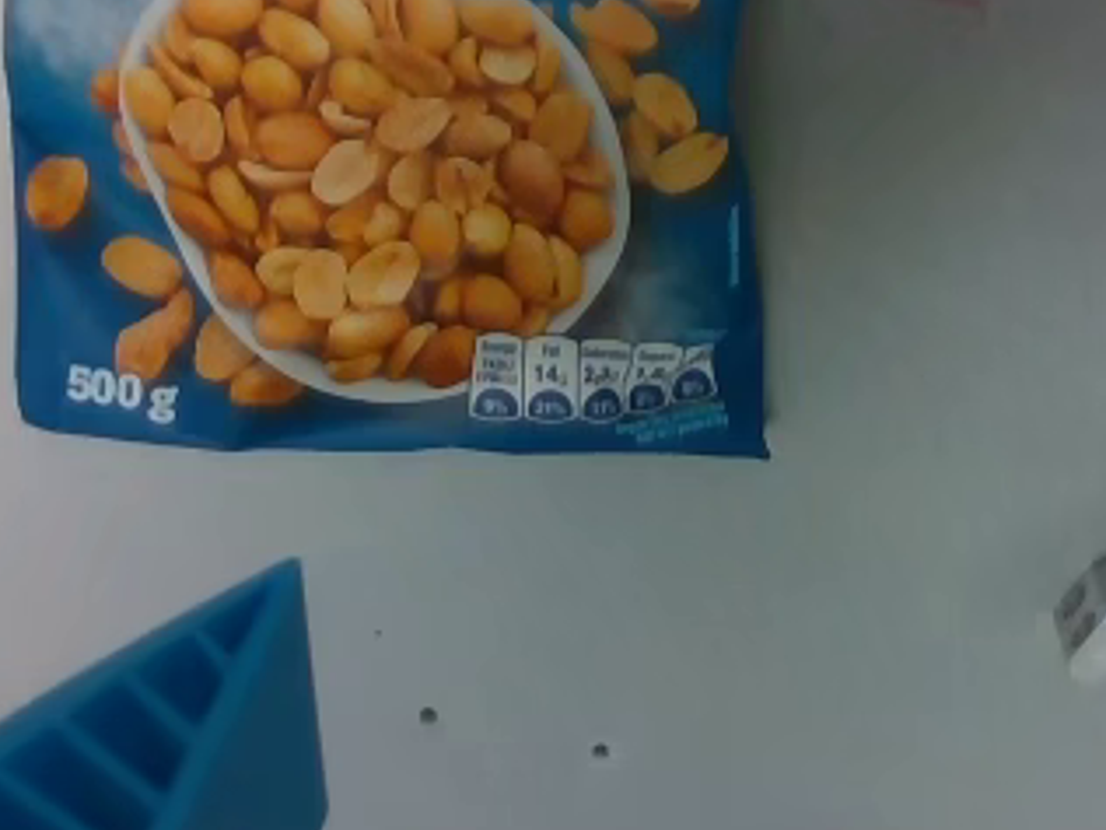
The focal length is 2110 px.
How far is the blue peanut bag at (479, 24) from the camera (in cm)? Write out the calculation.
Physical size ≈ 12.5 cm
Edge pixels: (8, 24), (736, 24)
Size in pixels = 736 - 8 = 728 px
Depth = focal length * physical size / size in pixels = 2110 * 12.5 / 728 = 36.2 cm
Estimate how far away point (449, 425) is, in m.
0.381
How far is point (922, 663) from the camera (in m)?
0.432
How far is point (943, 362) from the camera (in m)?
0.406
